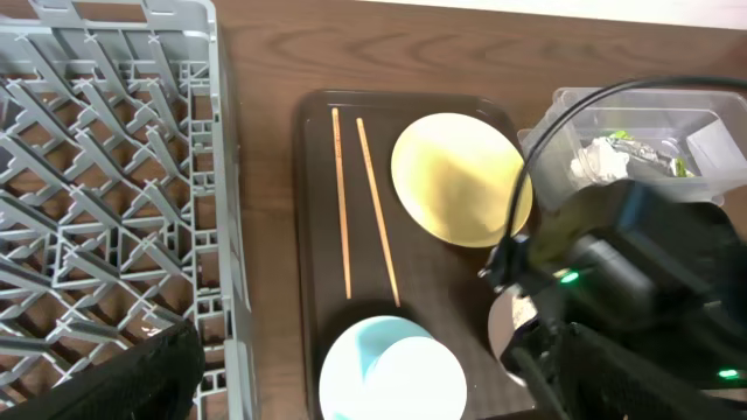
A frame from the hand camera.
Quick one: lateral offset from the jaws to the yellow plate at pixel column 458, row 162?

Right by 106mm

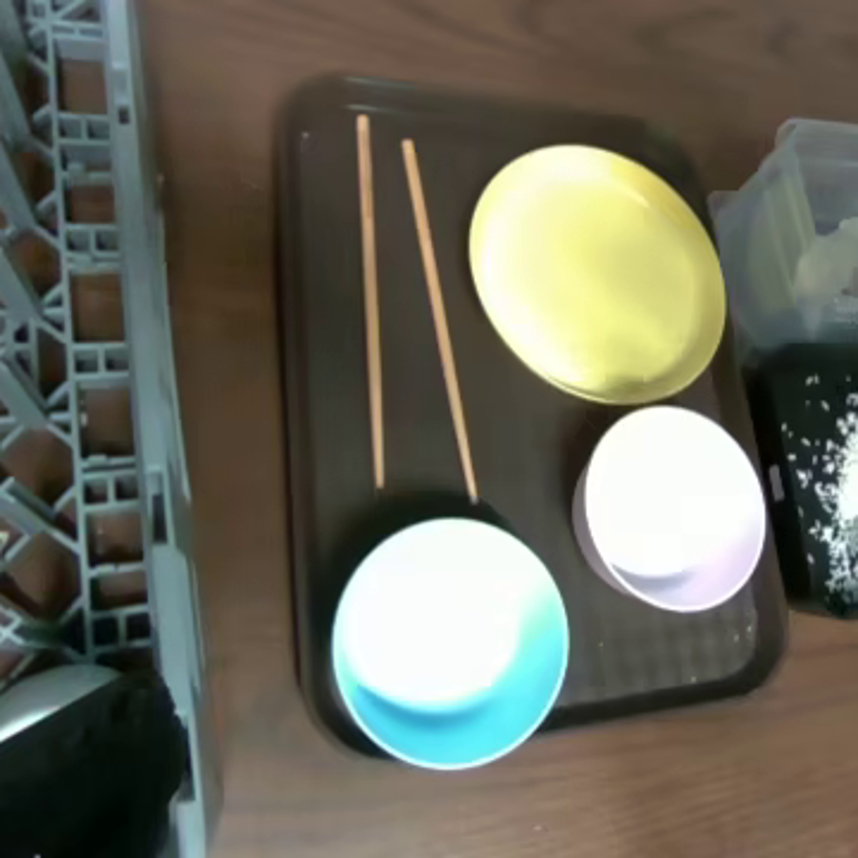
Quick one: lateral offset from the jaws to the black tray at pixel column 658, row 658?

Right by 76mm

